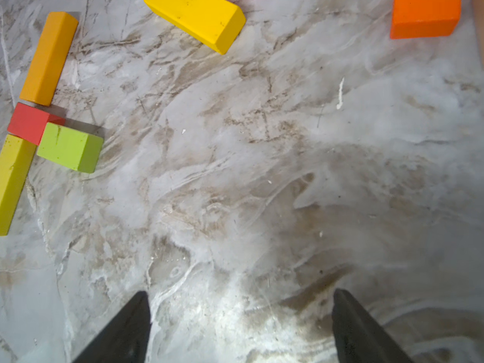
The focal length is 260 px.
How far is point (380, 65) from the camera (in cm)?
14.8
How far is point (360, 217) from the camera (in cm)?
13.7
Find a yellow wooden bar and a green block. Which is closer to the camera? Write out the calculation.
Yellow wooden bar: pixel (18, 150), depth ≈ 24.7 cm
Green block: pixel (72, 148), depth ≈ 21.5 cm
Depths: 21.5 < 24.7
Closer to the camera: green block
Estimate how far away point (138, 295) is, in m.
0.091
